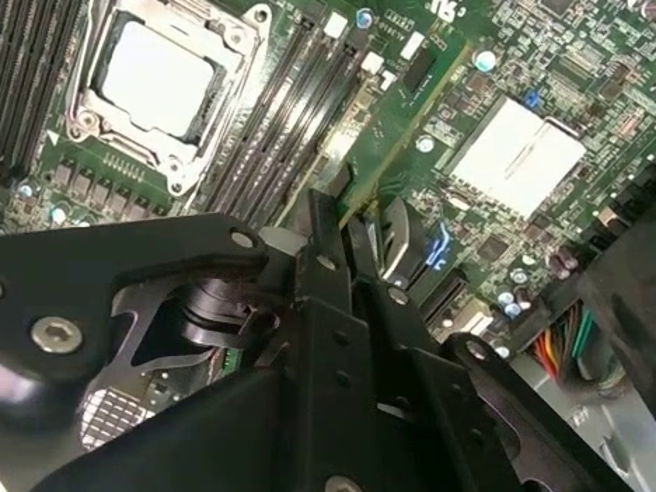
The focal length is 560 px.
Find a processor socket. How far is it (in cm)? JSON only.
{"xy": [166, 65], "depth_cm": 24.6}
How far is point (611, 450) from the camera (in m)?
0.228
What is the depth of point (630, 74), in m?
0.234
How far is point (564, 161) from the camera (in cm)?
24.6
